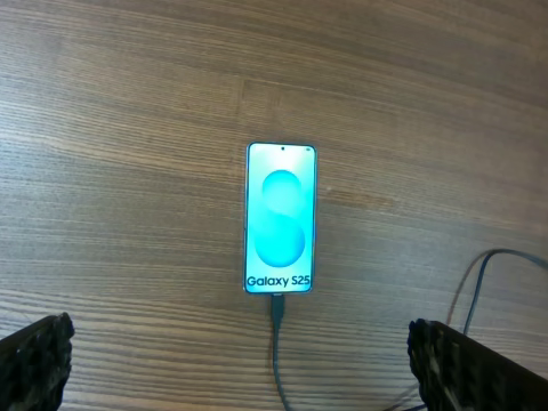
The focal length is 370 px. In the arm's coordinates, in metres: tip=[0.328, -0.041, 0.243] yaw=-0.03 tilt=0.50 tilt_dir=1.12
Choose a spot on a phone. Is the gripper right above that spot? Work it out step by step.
Phone: at (281, 163)
Going straight down, the gripper lands at: (185, 242)
Gap right in the image ≈ 0.091 m
Gap up in the image ≈ 0.075 m
Image right, in the arm's axes = (cos(yaw), sin(yaw)) = (cos(-0.03), sin(-0.03)) = (1.000, -0.030)
Image up, in the arm's axes = (-sin(yaw), cos(yaw)) = (0.030, 1.000)
Move = gap right * image right + gap up * image up = 0.091 * (1.000, -0.030) + 0.075 * (0.030, 1.000) = (0.093, 0.072) m
Goal = tip + move = (0.328, -0.041) + (0.093, 0.072) = (0.421, 0.031) m
Distance to move = sqrt(0.093^2 + 0.072^2) = 0.118 m
Lined up (within 0.02 m)? 0.118 >= 0.02, so no
